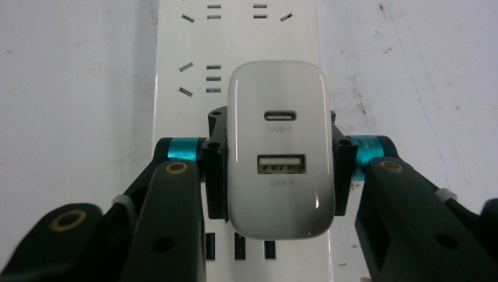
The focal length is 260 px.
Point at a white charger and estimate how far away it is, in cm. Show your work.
Position in the image: (280, 150)
Edges: (280, 61), (280, 239)
Size in pixels = 239 − 61 = 178 px
Real size ≈ 6.0 cm
Depth = focal length × real size ÷ size in pixels = 260 × 6.0 ÷ 178 = 8.8 cm
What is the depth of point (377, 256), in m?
0.07
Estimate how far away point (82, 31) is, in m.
0.17
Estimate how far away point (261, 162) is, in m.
0.08
